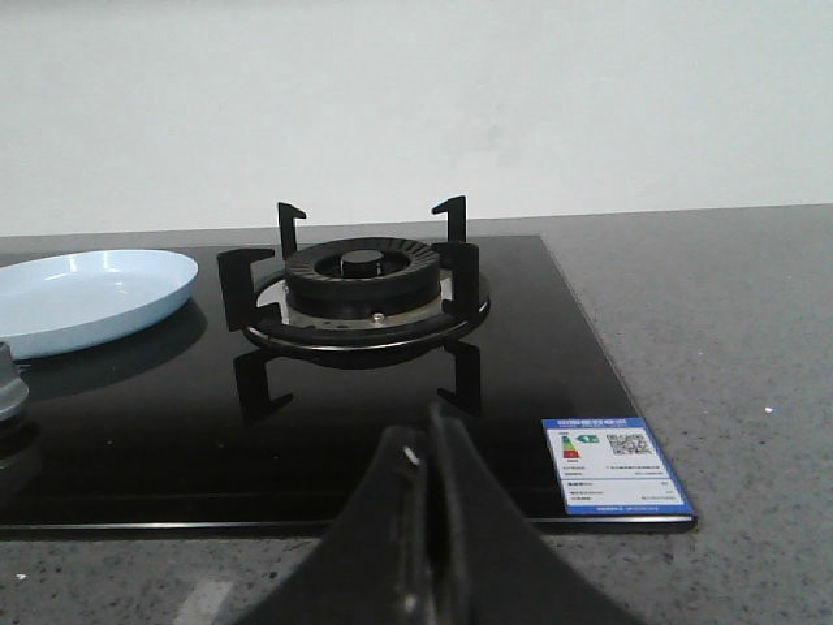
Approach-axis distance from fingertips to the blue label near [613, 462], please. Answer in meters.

0.13 m

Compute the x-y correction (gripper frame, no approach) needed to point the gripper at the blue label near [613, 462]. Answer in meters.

right: 0.08 m and down: 0.09 m

